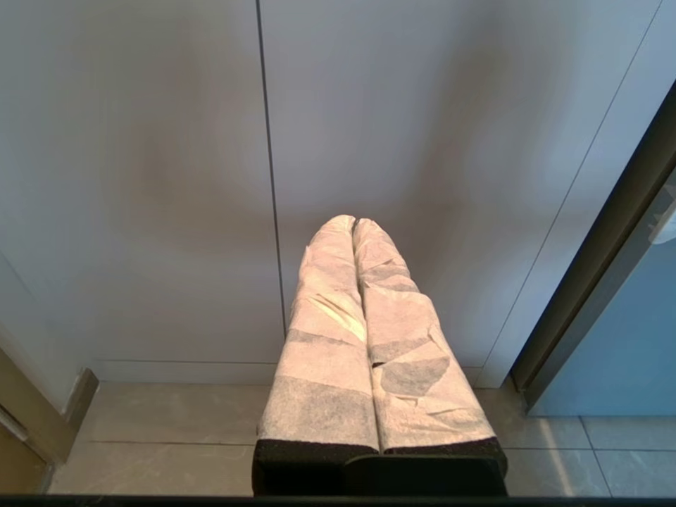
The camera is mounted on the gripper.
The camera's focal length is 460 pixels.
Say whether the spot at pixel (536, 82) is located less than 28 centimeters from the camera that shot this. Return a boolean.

False

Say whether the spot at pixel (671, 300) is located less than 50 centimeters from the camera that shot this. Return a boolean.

False

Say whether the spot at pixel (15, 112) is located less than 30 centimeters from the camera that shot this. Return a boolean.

False

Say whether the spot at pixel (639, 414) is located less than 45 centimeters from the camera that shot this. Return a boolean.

False

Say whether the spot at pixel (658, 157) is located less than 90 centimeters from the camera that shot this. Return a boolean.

True

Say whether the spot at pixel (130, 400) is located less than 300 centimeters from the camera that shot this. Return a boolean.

True

